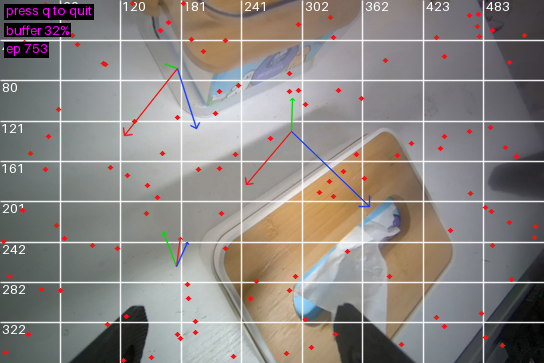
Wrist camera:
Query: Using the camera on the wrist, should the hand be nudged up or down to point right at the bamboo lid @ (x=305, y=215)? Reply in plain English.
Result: In the camera picture, the vertical way to aim at the bamboo lid @ (x=305, y=215) is up.
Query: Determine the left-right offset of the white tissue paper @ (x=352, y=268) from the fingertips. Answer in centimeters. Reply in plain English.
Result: Taken left-right from the claw, the white tissue paper @ (x=352, y=268) is located 7.4 centimetres to the right.
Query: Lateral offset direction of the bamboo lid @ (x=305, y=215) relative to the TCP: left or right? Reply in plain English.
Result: Aligning the TCP with the bamboo lid @ (x=305, y=215) requires a shift to the right.
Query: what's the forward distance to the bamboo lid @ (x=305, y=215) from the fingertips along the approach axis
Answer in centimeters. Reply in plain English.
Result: Looking down the gripper's axis, the fingertips are behind the bamboo lid @ (x=305, y=215) by 5.7 centimetres.
